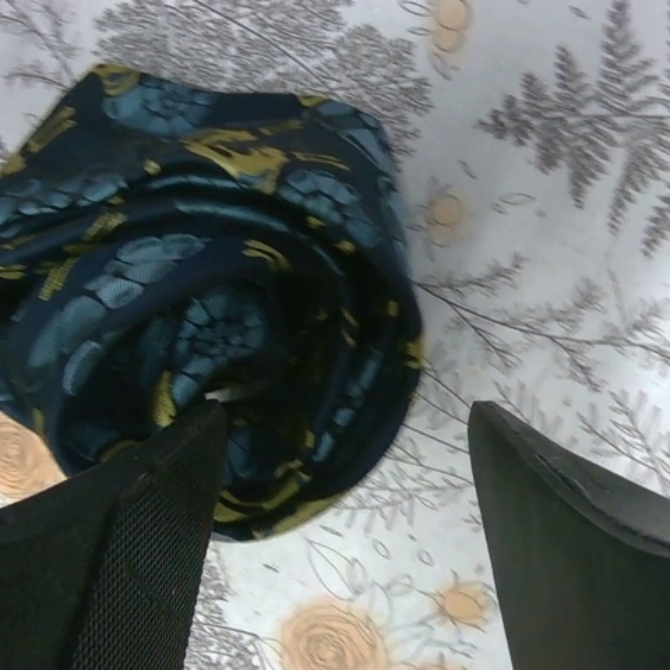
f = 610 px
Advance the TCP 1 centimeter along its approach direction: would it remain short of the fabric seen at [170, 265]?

Yes

